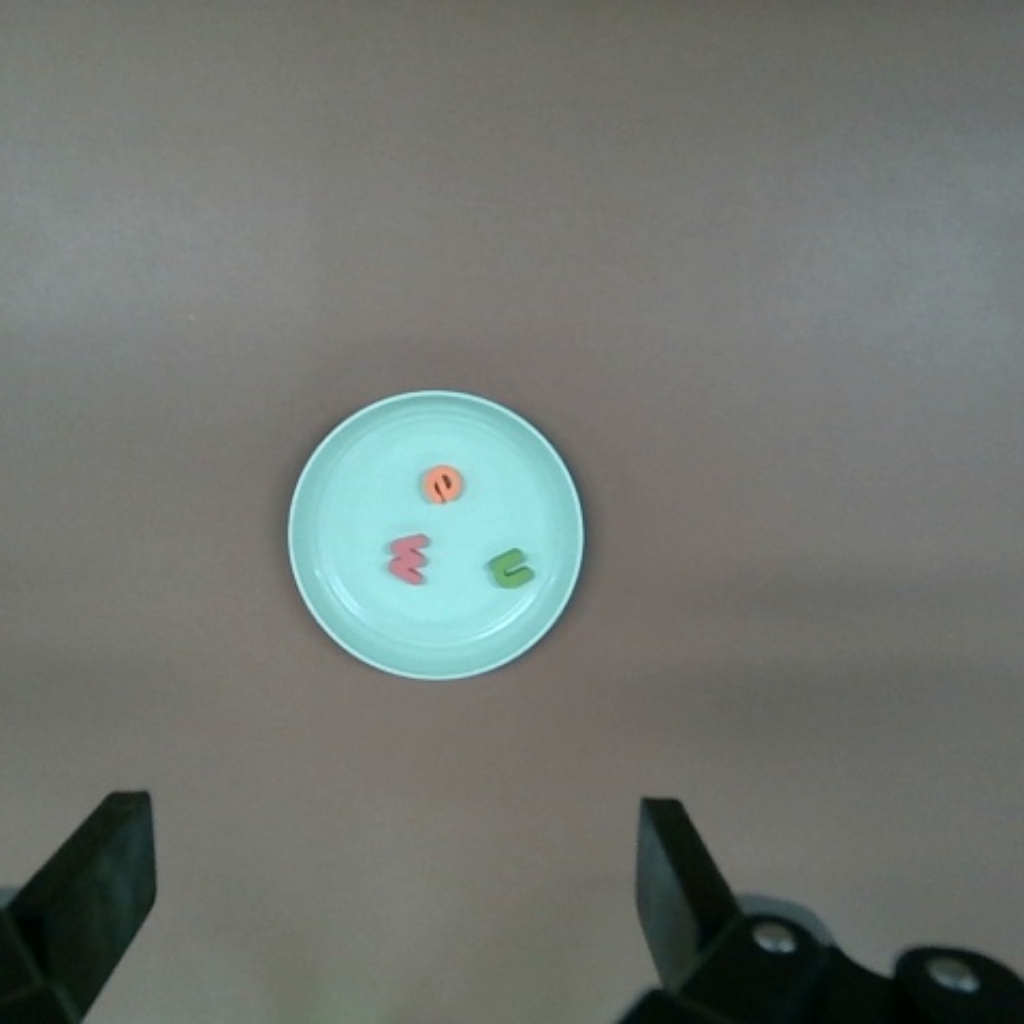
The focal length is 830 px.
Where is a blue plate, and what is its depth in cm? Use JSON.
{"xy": [436, 587], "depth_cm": 58.1}
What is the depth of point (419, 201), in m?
0.544
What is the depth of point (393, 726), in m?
0.604
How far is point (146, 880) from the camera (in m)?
0.148
